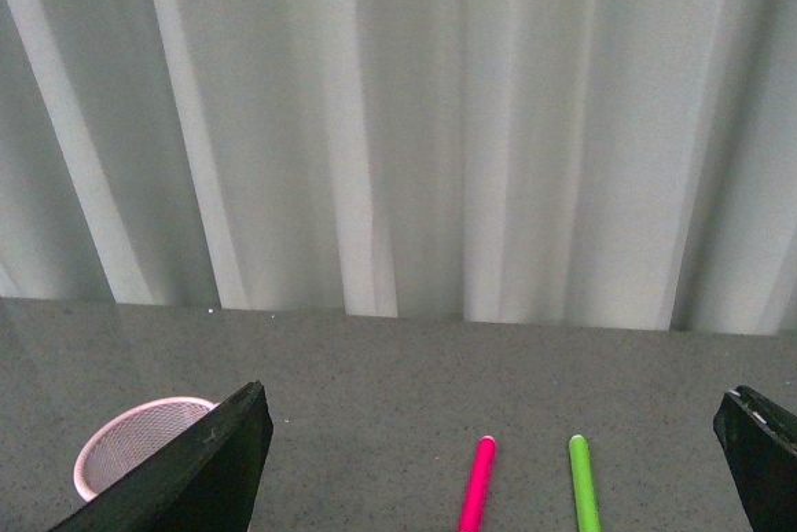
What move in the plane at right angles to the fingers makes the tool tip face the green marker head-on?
100 mm right; 278 mm down
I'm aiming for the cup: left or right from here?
left
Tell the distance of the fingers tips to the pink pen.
roughly 338 mm
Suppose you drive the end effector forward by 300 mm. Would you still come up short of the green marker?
no
